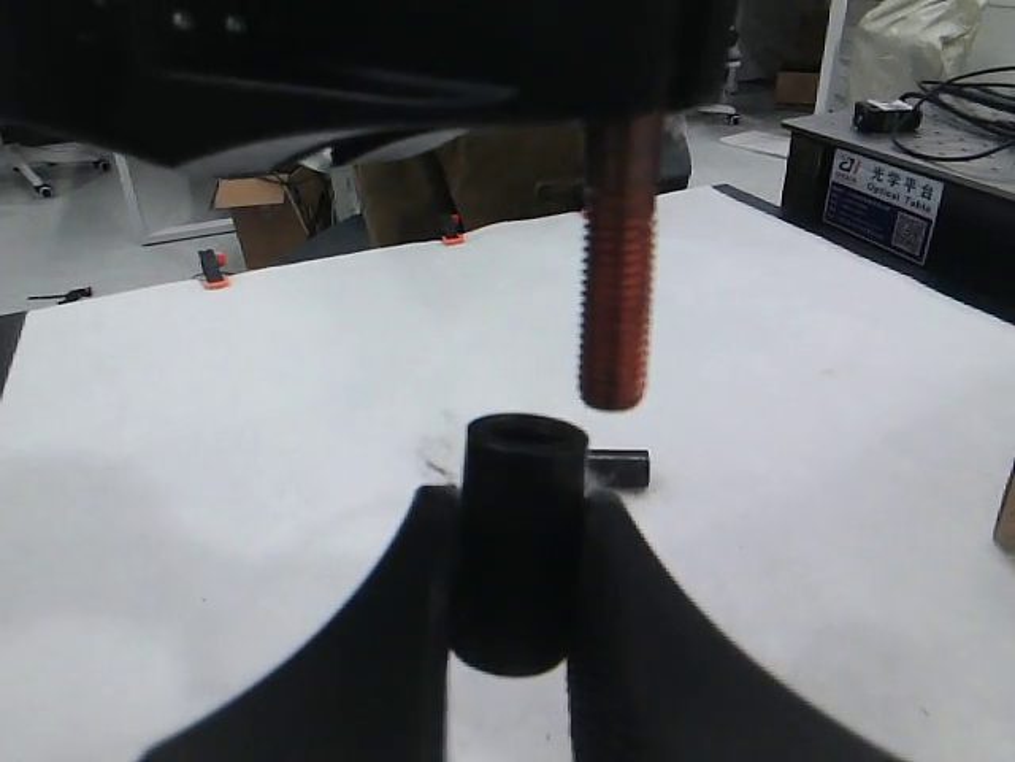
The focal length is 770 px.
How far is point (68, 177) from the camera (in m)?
3.409
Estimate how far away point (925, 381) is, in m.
0.449
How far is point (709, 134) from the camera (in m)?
3.573
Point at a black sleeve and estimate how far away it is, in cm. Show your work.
Location: (519, 542)
Opposite edges: (505, 676), (531, 415)
Apparent size = √((531 - 505)² + (676 - 415)²) = 262 px
True size ≈ 3.6 cm
Distance = focal length × true size / apparent size = 770 × 3.6 / 262 = 10.6 cm
